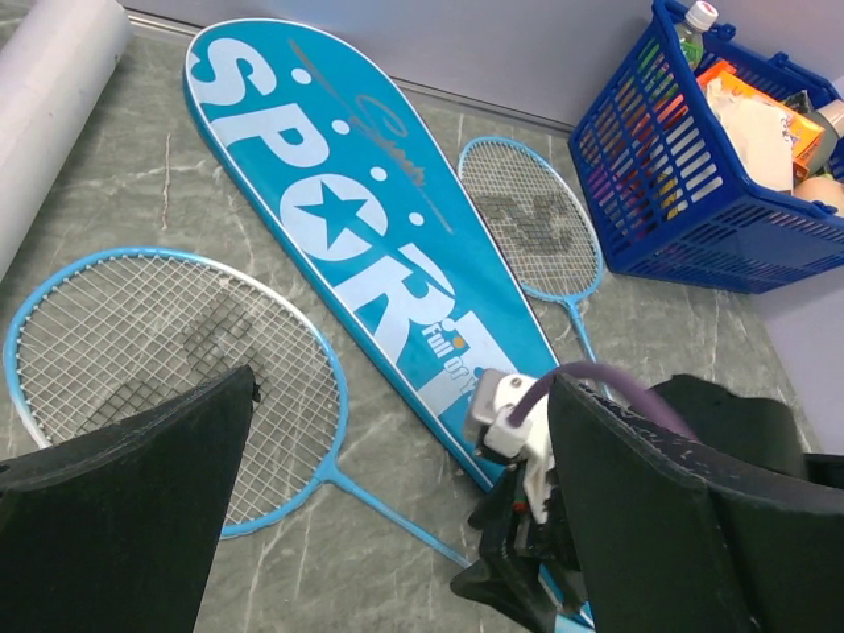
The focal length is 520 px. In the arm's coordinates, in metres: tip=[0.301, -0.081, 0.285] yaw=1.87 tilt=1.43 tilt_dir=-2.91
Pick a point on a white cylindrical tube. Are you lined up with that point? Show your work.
White cylindrical tube: at (60, 58)
Going straight down, the gripper lands at: (243, 521)
Offset right in the picture ~ -0.200 m
Offset up in the picture ~ 0.299 m
Picture right, in the arm's axes = (cos(yaw), sin(yaw)) = (cos(1.87), sin(1.87)) = (-0.295, 0.956)
Picture up, in the arm's axes = (-sin(yaw), cos(yaw)) = (-0.956, -0.295)
Move = offset right * picture right + offset up * picture up = -0.200 * (-0.295, 0.956) + 0.299 * (-0.956, -0.295) = (-0.227, -0.279) m
Goal = tip + move = (0.301, -0.081) + (-0.227, -0.279) = (0.074, -0.360) m
Length of the move = sqrt((-0.227)**2 + (-0.279)**2) = 0.360 m
Lined up (within 0.02 m)? 0.360 >= 0.02, so no
